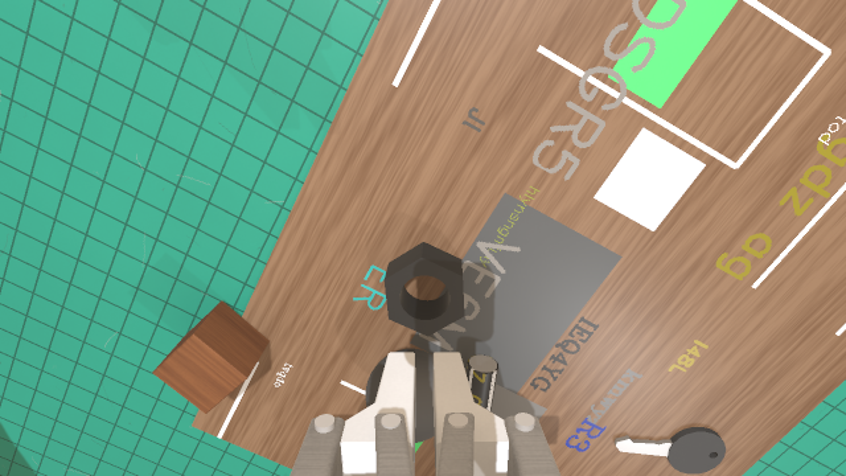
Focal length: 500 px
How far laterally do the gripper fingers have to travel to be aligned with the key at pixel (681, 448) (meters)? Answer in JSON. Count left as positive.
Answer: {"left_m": -0.13}
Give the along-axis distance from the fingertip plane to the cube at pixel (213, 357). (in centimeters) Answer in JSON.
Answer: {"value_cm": 5}
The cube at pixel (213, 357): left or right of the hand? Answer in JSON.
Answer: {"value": "left"}
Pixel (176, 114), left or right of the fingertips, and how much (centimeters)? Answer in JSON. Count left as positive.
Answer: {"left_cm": 10}
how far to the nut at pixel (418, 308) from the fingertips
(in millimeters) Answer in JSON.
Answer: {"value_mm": 71}
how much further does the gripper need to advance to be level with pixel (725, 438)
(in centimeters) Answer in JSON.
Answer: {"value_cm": 7}
